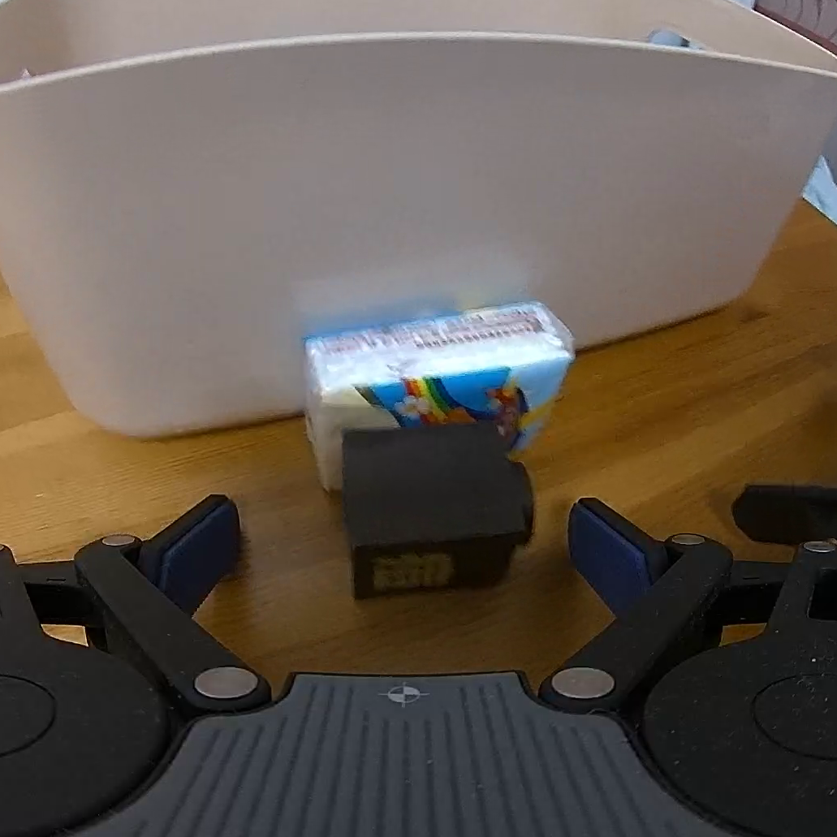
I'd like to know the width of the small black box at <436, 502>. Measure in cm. Approximately 4.1cm.
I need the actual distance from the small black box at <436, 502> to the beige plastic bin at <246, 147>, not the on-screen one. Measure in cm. About 8.3cm.
